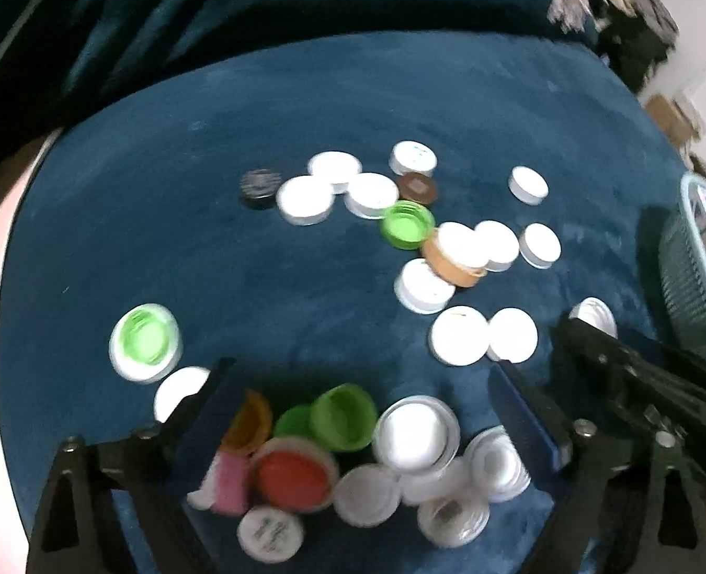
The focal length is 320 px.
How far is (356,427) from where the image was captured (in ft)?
0.432

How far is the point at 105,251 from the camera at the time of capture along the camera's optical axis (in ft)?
0.552

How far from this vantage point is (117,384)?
5.39 inches

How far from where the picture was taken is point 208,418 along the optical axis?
83 millimetres

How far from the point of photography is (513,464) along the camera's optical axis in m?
0.124

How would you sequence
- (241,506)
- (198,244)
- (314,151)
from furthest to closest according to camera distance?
1. (314,151)
2. (198,244)
3. (241,506)

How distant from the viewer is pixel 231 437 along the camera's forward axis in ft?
0.401

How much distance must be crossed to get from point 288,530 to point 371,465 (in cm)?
5.0

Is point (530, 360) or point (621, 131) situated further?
point (621, 131)

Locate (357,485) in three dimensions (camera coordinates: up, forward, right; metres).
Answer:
(-0.087, 0.121, 0.001)

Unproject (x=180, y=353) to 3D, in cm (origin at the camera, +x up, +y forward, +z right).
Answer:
(-3.6, 14.9, -9.1)

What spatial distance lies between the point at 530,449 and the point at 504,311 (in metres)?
0.097

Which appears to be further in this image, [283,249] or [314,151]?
[314,151]

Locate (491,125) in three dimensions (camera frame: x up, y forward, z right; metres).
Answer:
(0.149, 0.250, 0.127)

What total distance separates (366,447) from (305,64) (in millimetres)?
334

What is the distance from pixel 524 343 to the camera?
152mm

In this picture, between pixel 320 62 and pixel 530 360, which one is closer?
pixel 530 360

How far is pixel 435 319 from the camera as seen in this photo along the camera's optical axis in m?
0.157

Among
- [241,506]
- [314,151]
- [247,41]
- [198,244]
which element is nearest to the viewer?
[241,506]

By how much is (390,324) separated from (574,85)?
503 mm

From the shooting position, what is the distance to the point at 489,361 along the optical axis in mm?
158

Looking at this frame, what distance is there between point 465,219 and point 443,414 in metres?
0.124

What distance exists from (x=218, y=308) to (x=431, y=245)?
4.67 inches
